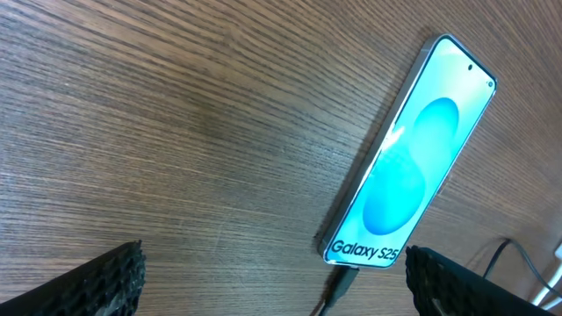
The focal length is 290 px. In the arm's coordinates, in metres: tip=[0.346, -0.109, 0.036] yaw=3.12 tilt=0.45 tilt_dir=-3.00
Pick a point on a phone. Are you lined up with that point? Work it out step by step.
Phone: pixel (448, 90)
Where the gripper would land: (235, 192)
Error right in the image ≈ 0.125 m
Error up in the image ≈ 0.043 m
Image right, in the arm's axes = (cos(yaw), sin(yaw)) = (cos(3.12), sin(3.12)) = (-1.000, 0.022)
Image up, in the arm's axes = (-sin(yaw), cos(yaw)) = (-0.022, -1.000)
Move = error right × image right + error up × image up = 0.125 × (-1.000, 0.022) + 0.043 × (-0.022, -1.000) = (-0.126, -0.040) m
Goal = tip + move = (0.346, -0.109) + (-0.126, -0.040) = (0.220, -0.149) m
Distance to move = √((-0.126)² + (-0.040)²) = 0.132 m
Lined up (within 0.02 m)? 0.132 ≥ 0.02, so no
